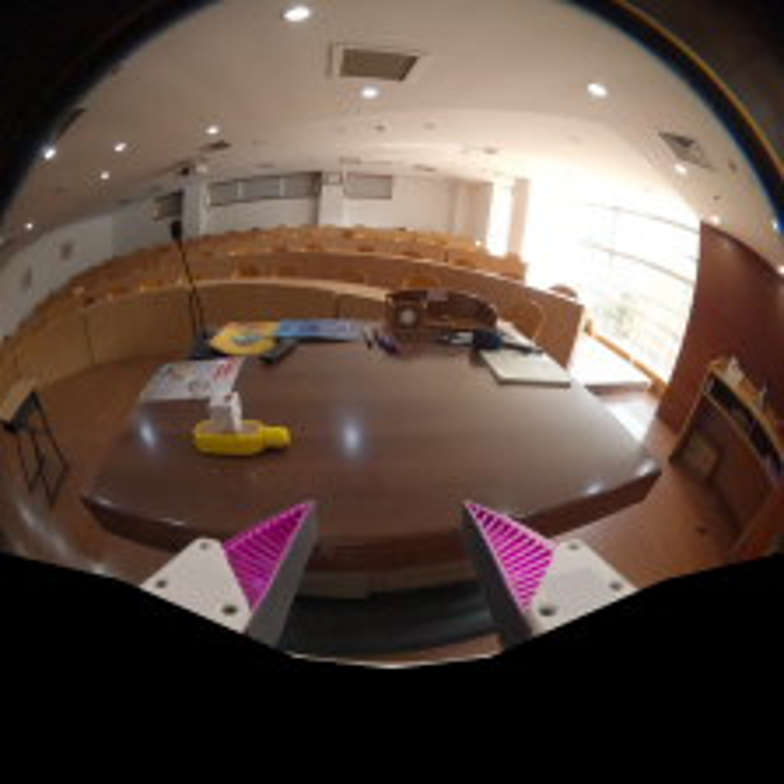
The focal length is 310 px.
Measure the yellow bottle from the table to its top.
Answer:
3.7 centimetres
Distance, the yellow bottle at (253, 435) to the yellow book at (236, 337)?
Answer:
57.0 centimetres
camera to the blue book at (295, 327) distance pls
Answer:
101.4 centimetres
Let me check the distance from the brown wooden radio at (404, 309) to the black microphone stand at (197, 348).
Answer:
68.6 centimetres
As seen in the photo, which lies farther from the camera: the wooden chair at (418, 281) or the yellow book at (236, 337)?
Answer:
The wooden chair
